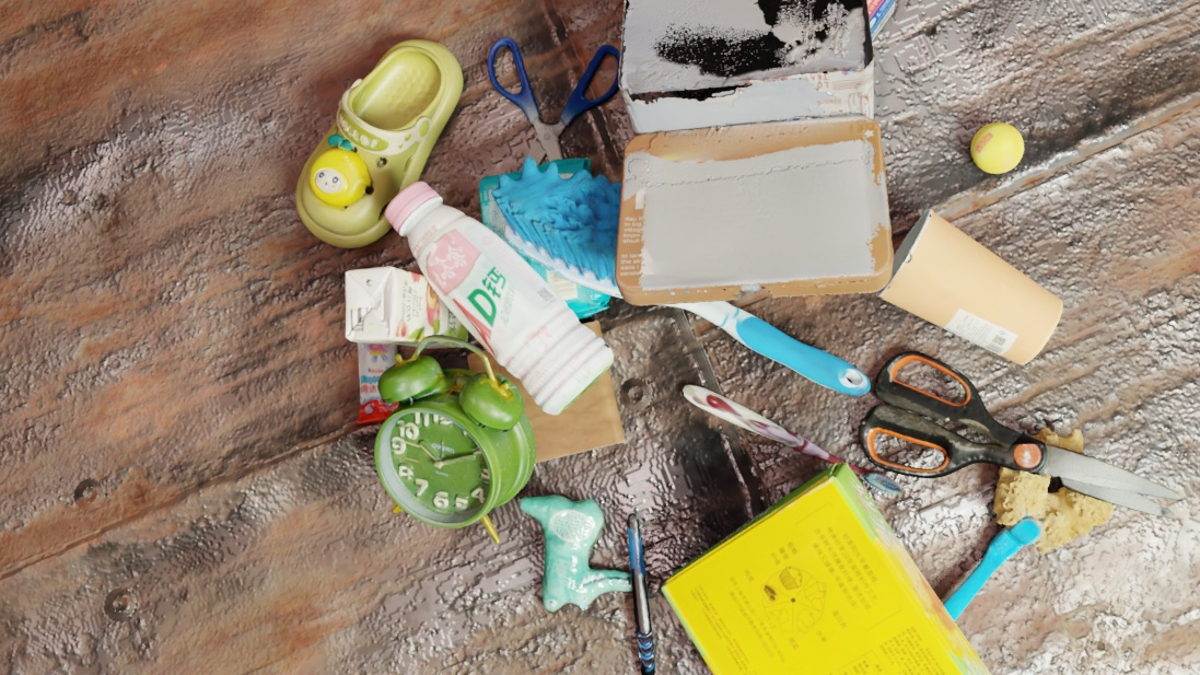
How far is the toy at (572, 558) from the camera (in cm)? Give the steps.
Opposite edges: (558, 495), (587, 609)
True size parallel to the image plane ≈ 9.1 cm
Size in pixels = √((587 − 558)² + (609 − 495)²) = 118 px
Focal length ≈ 1000 px
Distance = focal length × true size / size in pixels = 1000 × 9.1 / 118 = 77.1 cm
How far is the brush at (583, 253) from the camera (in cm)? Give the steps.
Opposite edges: (496, 212), (864, 374)
True size parallel to the image plane ≈ 29.9 cm
Size in pixels = √((864 − 496)² + (374 − 212)²) = 402 px
Distance = focal length × true size / size in pixels = 1000 × 29.9 / 402 = 74.4 cm
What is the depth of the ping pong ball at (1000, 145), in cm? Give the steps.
Opposite edges: (969, 148), (1024, 148)
True size parallel to the image plane ≈ 4.4 cm
Size in pixels = 1024 − 969 = 55 px
Distance = focal length × true size / size in pixels = 1000 × 4.4 / 55 = 80.0 cm
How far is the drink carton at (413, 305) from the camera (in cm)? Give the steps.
Opposite edges: (345, 334), (467, 334)
True size parallel to the image plane ≈ 9.4 cm
Size in pixels = 467 − 345 = 122 px
Distance = focal length × true size / size in pixels = 1000 × 9.4 / 122 = 77.0 cm
